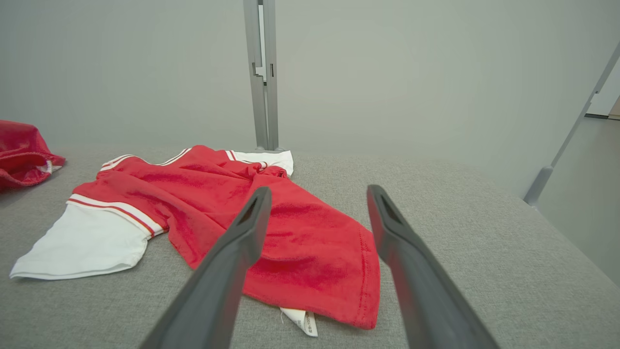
Which is farther away in this picture, the spot at (x=271, y=240) or the spot at (x=130, y=171)? -> spot at (x=130, y=171)
Estimate depth: the spot at (x=304, y=74). (in inches) -> 27.3
Along the viewing direction, how far away is the spot at (x=545, y=196) in inches? -> 33.1
How much is the distance from the spot at (x=130, y=171) to the spot at (x=229, y=48) in inches? -> 18.7
Range to the spot at (x=229, y=48) in inches? -> 26.1
